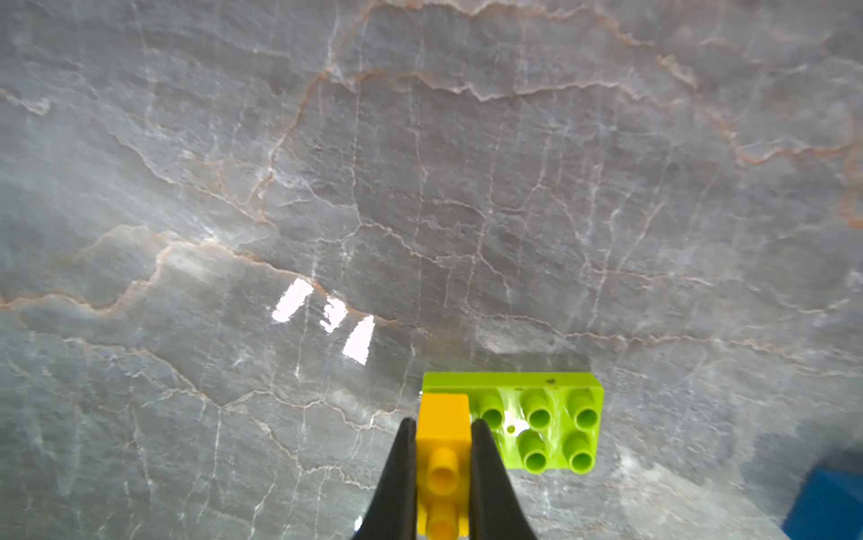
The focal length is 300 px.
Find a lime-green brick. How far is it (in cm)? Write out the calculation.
Position in the image: (540, 411)
Edge pixels: (512, 468), (513, 372)
Size in the image = sqrt((513 - 512)^2 + (468 - 372)^2) = 96 px
Actual size ≈ 3.2 cm
Depth = focal length * actual size / size in the image = 300 * 3.2 / 96 = 10.0 cm
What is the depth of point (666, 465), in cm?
11.9
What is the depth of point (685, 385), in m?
0.111
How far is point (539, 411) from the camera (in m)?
0.101
